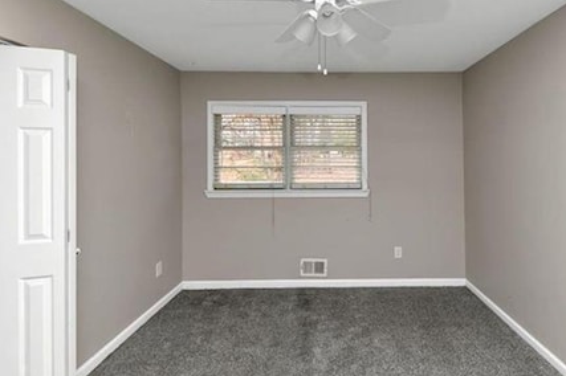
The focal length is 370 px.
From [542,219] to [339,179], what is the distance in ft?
7.00

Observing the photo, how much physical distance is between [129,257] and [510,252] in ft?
10.5

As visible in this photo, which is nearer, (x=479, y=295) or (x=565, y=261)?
(x=565, y=261)

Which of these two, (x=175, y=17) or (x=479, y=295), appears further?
(x=479, y=295)

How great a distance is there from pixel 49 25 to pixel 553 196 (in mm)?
3404

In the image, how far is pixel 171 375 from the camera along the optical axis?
2.74 metres

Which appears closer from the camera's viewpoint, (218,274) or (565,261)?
(565,261)

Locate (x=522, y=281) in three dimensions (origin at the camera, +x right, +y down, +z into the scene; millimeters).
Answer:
(1911, 744, 2796)

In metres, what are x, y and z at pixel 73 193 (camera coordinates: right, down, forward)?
(-1.15, 0.02, 2.31)

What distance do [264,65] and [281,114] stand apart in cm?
61

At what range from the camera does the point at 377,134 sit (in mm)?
4075

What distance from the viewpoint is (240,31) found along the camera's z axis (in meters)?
2.80

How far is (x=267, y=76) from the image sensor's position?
4144mm

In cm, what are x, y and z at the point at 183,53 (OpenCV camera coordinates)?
(-89, -125, 351)

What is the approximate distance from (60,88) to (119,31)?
1.02 m

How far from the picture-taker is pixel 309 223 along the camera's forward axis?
4242 millimetres

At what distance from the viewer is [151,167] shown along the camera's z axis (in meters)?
3.70

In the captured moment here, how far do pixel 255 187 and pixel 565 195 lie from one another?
299cm

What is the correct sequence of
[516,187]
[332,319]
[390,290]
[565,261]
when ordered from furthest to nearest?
[390,290] > [332,319] > [516,187] > [565,261]

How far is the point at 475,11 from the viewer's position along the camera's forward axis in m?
2.21

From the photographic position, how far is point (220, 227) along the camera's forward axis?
4360 mm

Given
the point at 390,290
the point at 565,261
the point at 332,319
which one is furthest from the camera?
the point at 390,290

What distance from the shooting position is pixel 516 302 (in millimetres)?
2920
